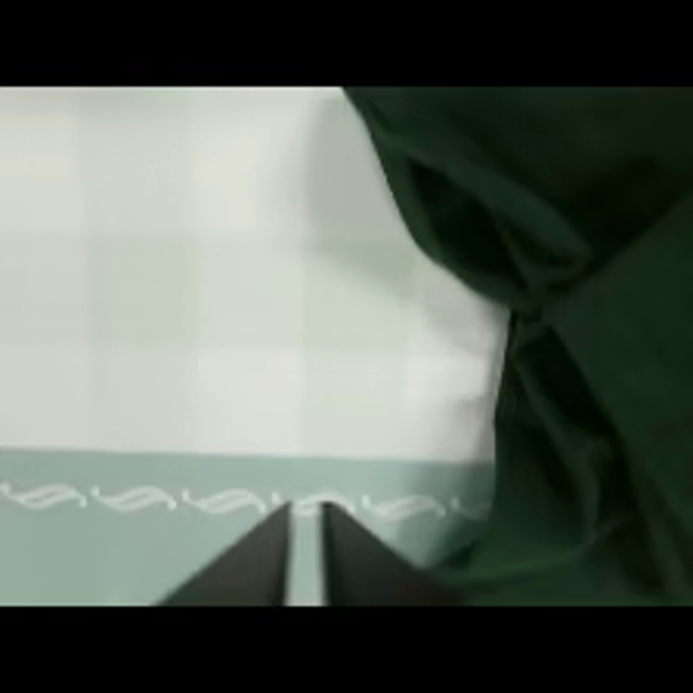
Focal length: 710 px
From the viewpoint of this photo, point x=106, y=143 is 25.1 centimeters away.
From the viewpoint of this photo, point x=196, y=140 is 25.1 centimeters away.
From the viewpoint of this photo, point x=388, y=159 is 24.7 centimeters away.
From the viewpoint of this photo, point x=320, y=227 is 25.9 centimeters away.
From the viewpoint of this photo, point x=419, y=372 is 27.3 centimeters away.
